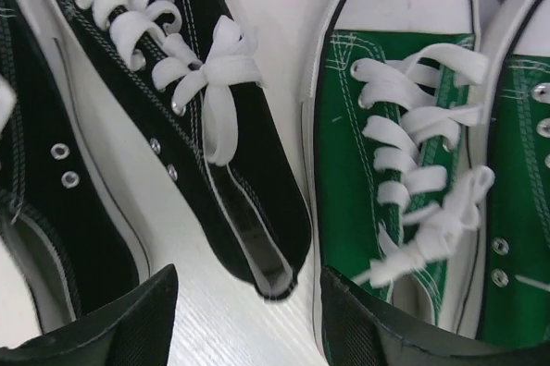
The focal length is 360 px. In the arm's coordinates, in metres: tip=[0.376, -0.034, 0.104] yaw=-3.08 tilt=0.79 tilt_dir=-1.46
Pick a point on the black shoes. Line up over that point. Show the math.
Black shoes: at (244, 156)
Spot straight below the gripper: (250, 263)
Error right in the image ~ -0.002 m
Error up in the image ~ 0.050 m
Image right, in the arm's axes = (cos(yaw), sin(yaw)) = (cos(-3.08), sin(-3.08)) = (-0.998, -0.062)
Image up, in the arm's axes = (-sin(yaw), cos(yaw)) = (0.062, -0.998)
Move = error right * image right + error up * image up = -0.002 * (-0.998, -0.062) + 0.050 * (0.062, -0.998) = (0.005, -0.050) m
Target = tip + move = (0.376, -0.034) + (0.005, -0.050) = (0.381, -0.084) m
Distance to move = sqrt(0.005**2 + (-0.050)**2) = 0.050 m
Lined up before moving (within 0.02 m)? 0.050 >= 0.02, so no
